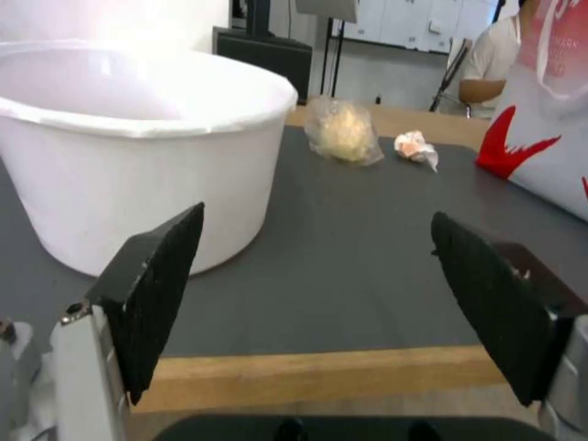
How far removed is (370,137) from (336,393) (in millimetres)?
299

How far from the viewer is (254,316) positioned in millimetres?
201

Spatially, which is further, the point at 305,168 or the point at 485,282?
the point at 305,168

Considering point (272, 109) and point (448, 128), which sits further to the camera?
point (448, 128)

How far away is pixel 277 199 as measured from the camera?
0.320 m

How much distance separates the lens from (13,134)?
15.2 cm

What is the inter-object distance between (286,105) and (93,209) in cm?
13.0

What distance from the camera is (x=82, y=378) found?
0.060 meters

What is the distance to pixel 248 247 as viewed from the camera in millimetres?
253

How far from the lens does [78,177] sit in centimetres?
15.7

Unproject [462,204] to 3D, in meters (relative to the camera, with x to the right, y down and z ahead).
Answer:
(0.215, -0.016, 0.379)

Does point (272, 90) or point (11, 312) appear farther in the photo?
point (272, 90)

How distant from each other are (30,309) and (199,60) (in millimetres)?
241

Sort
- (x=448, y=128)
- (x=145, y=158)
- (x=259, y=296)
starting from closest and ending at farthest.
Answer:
(x=145, y=158)
(x=259, y=296)
(x=448, y=128)

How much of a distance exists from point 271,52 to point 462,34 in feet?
10.410

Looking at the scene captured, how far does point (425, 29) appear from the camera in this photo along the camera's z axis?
290.3cm

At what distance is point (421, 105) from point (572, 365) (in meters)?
3.675

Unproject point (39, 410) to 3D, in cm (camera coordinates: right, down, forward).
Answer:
(-5.7, 3.2, 6.6)

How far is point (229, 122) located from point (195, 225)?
64 millimetres

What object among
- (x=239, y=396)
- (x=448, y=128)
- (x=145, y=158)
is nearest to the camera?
(x=145, y=158)

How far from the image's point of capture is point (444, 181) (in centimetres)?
43.3

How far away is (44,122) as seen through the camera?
137mm

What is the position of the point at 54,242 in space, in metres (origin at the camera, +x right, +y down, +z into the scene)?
(-0.156, 0.010, 0.191)
